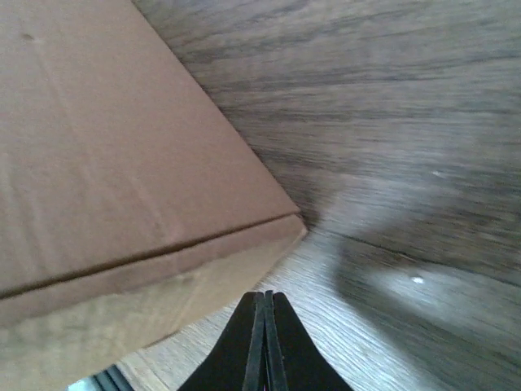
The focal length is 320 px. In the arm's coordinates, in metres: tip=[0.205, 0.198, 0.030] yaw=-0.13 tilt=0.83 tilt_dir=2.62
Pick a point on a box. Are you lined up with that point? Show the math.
Box: at (143, 216)
Going straight down, the gripper lands at: (307, 288)
Offset right in the picture ≈ -0.003 m
Offset up in the picture ≈ 0.033 m
Picture right, in the arm's axes = (cos(yaw), sin(yaw)) = (cos(-0.13), sin(-0.13)) = (0.992, -0.130)
Picture up, in the arm's axes = (-sin(yaw), cos(yaw)) = (0.130, 0.992)
Move = offset right · picture right + offset up · picture up = -0.003 · (0.992, -0.130) + 0.033 · (0.130, 0.992) = (0.001, 0.033) m
Target = tip + move = (0.205, 0.198) + (0.001, 0.033) = (0.206, 0.231) m
Distance to move = √(0.001² + 0.033²) = 0.033 m
Lined up (within 0.02 m)? 0.033 ≥ 0.02, so no
